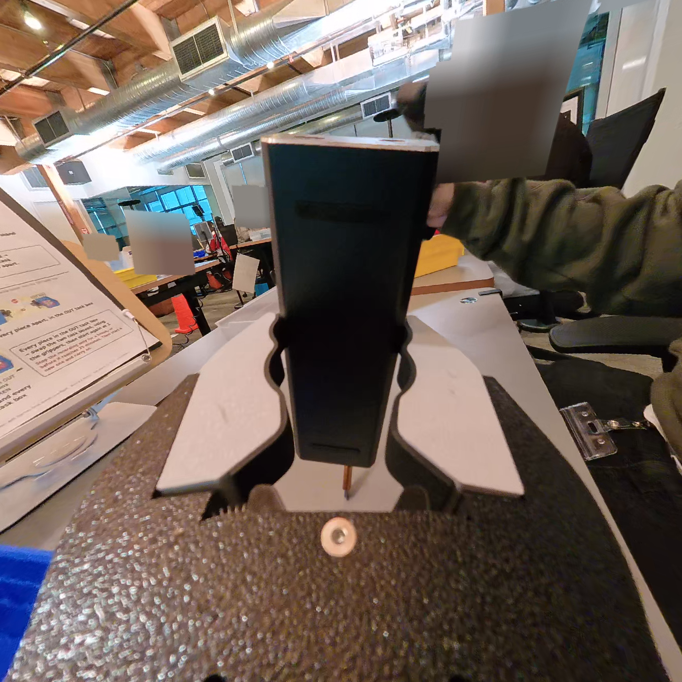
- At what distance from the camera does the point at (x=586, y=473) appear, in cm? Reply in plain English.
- The z-distance from the camera to the point at (x=586, y=473) is 23.7 centimetres.
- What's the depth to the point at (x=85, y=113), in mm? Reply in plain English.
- The distance from the camera to the point at (x=85, y=113) is 3810 millimetres.
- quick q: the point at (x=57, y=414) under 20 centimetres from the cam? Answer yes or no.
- no
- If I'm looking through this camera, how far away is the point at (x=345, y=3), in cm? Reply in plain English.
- Seen from the camera, the point at (x=345, y=3) lies at a depth of 264.5 centimetres.
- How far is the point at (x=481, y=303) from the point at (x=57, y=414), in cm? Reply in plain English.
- The distance of the point at (x=481, y=303) from the point at (x=57, y=414) is about 69.2 centimetres.
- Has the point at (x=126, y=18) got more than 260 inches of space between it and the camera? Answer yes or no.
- no
